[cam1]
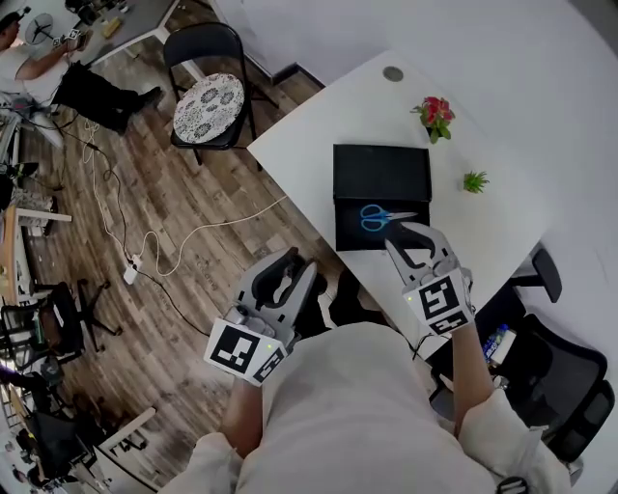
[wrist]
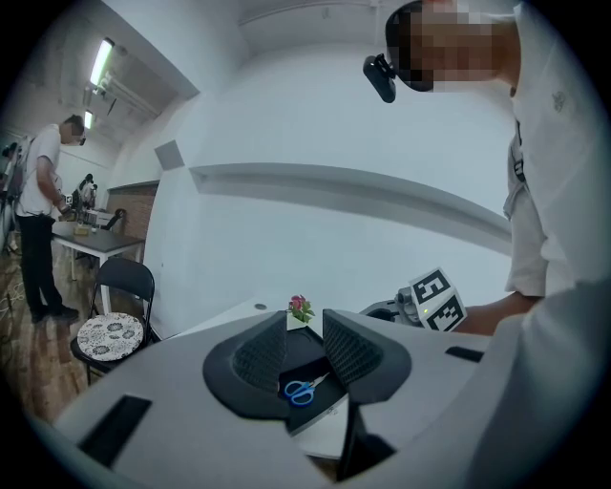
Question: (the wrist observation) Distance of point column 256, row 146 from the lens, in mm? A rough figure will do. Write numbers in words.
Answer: Six hundred seventy-six millimetres

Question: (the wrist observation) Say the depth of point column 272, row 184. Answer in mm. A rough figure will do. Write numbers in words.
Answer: Eight hundred nine millimetres

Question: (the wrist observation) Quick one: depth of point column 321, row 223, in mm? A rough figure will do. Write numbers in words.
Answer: Seven hundred thirty-two millimetres

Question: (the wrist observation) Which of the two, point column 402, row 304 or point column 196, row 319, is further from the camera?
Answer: Point column 196, row 319

